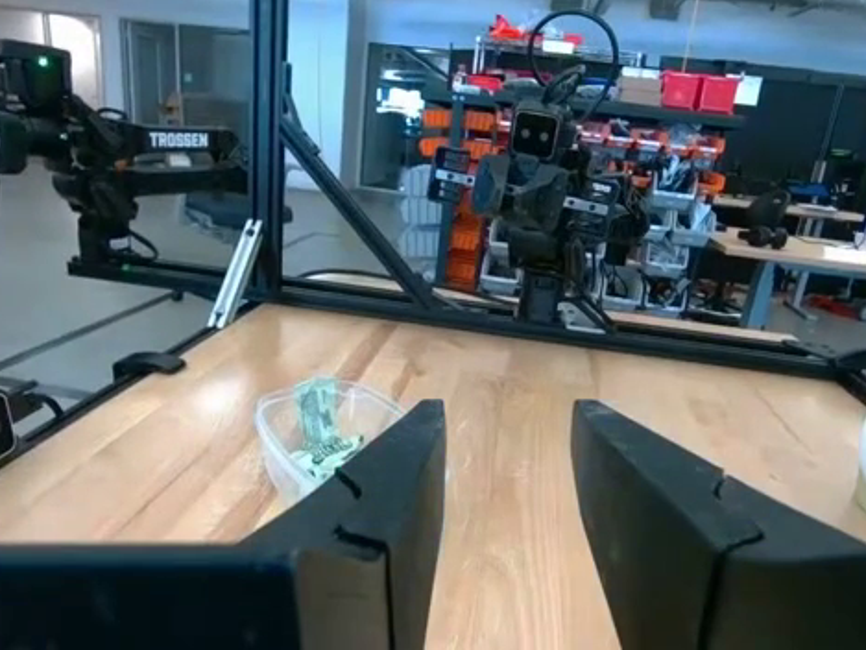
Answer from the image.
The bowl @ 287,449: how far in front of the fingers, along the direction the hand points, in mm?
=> That'd be 286 mm.
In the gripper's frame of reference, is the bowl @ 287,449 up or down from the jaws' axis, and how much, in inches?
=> Go 7.4 in down.
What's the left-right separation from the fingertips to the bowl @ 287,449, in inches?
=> Approximately 5.2 in to the left.
